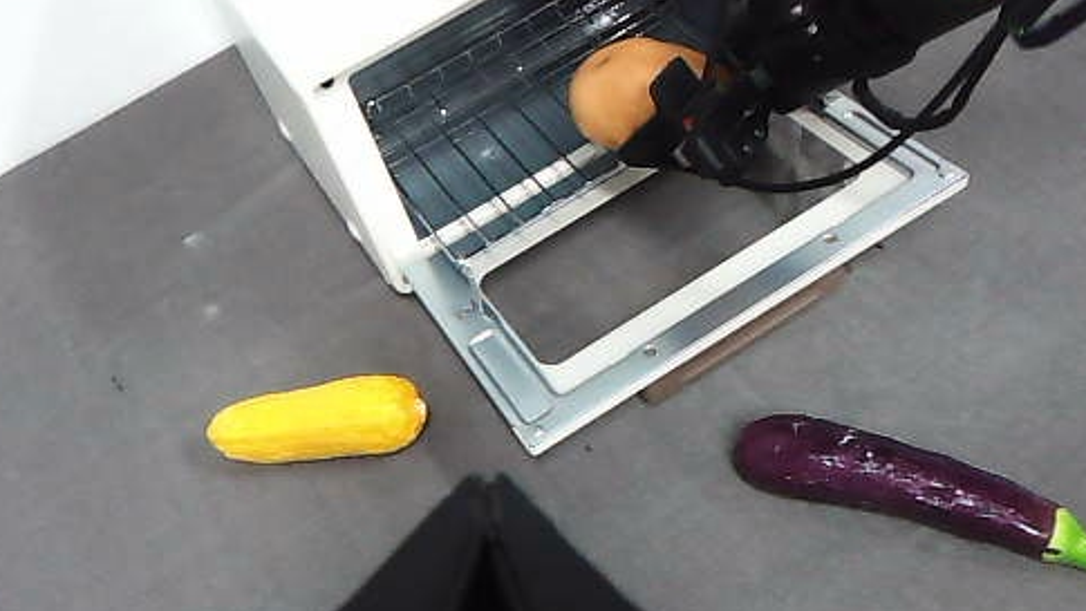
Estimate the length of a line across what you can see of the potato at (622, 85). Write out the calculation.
Physical span: about 6.5 cm
Opposite edges: (578, 124), (670, 43)
Span in pixels = sqrt((670 - 578)^2 + (124 - 43)^2) = 123 px
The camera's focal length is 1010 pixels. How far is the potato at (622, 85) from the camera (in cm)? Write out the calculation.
Depth = focal length * physical span / span in pixels = 1010 * 6.5 / 123 = 53.4 cm
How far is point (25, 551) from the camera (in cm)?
61.3
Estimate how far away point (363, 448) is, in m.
0.575
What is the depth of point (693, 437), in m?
0.557
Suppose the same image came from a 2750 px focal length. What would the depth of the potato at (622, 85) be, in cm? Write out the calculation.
Depth = focal length * physical span / span in pixels = 2750 * 6.5 / 123 = 145.3 cm
